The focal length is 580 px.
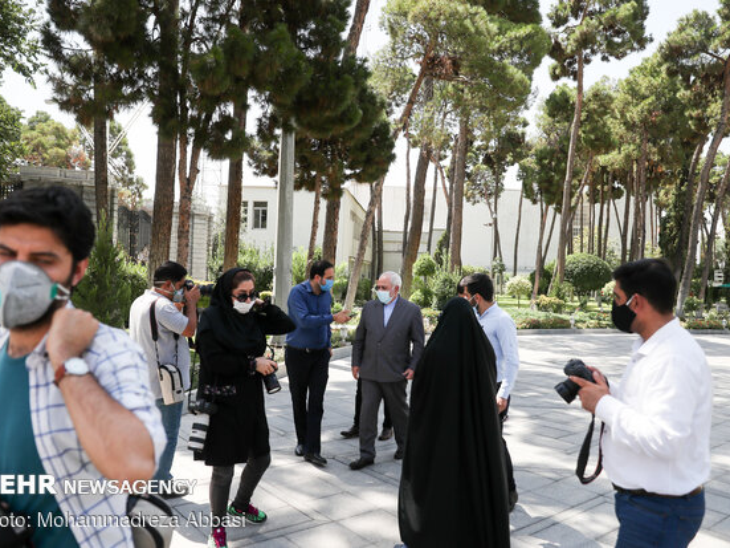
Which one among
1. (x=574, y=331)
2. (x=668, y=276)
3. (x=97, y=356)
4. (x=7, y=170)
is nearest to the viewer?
(x=97, y=356)

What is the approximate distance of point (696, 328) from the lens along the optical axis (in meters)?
23.8

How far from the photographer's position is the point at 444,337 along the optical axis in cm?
329

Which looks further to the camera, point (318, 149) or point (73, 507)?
point (318, 149)

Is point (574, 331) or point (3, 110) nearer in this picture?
point (3, 110)

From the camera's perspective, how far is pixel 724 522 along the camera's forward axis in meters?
4.41

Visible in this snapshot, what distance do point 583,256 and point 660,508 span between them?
27.7m

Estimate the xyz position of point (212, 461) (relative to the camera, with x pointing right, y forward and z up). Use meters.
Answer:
(-0.94, 3.61, -1.16)

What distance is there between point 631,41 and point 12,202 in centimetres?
2678

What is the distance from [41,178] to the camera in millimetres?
15249

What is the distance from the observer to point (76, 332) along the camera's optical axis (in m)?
1.28

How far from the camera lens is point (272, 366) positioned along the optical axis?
3760 mm

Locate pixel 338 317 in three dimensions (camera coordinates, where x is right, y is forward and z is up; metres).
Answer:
(-0.26, 5.69, -0.43)

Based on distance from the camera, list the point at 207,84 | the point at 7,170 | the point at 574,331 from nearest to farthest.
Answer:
1. the point at 207,84
2. the point at 7,170
3. the point at 574,331

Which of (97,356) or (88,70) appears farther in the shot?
(88,70)

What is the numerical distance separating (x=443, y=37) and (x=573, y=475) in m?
13.9

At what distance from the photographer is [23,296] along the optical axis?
1292mm

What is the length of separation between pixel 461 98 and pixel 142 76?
10.9m

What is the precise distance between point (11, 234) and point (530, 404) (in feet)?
26.7

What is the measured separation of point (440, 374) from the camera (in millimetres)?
3172

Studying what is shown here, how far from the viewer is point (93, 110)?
394 inches

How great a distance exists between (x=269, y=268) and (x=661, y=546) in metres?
21.3

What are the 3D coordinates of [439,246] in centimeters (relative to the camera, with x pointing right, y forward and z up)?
(560, 4425, 210)
